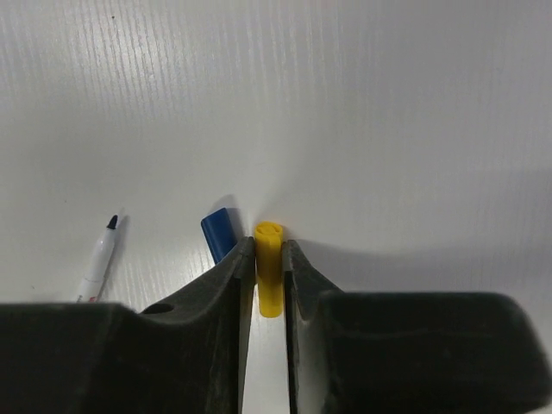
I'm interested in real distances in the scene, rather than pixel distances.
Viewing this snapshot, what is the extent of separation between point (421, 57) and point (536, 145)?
2.15 inches

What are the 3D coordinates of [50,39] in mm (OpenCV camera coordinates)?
(-101, -72, 147)

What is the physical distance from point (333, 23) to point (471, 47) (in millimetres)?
51

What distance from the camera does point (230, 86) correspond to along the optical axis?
0.139m

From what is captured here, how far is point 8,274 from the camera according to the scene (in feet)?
0.592

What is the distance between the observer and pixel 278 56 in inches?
5.24

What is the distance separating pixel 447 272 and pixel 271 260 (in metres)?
0.075

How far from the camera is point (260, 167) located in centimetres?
14.5

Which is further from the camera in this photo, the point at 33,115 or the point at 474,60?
the point at 33,115

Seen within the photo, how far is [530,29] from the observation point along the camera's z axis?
117mm

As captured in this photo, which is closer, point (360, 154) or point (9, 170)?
point (360, 154)

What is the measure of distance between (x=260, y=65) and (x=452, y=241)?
0.347ft

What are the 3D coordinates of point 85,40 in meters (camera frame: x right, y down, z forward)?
(-0.085, -0.071, 0.144)

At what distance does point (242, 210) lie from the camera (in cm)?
15.0

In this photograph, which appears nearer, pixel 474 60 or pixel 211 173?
pixel 474 60

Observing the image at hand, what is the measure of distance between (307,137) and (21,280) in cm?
17.0

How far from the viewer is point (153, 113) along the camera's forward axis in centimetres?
14.7

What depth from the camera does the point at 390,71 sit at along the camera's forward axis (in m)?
0.128

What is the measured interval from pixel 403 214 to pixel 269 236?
56 millimetres

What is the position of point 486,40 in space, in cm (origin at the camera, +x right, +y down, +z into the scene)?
(7.3, -5.9, 12.0)

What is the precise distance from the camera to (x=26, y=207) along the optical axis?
0.169 metres
